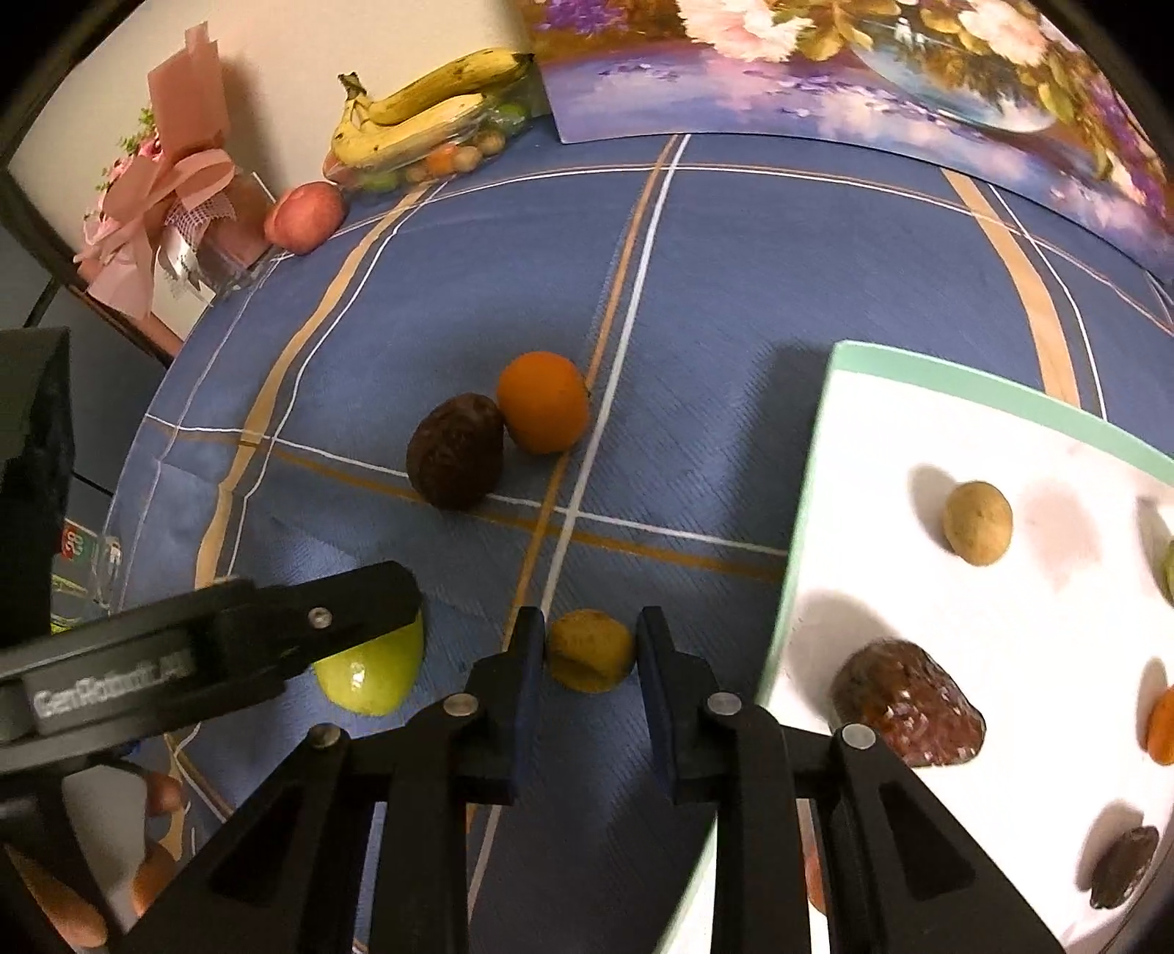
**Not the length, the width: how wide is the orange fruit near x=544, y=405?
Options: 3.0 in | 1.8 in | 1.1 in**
1.1 in

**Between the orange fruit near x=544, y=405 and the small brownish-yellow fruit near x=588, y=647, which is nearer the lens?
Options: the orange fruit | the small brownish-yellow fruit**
the small brownish-yellow fruit

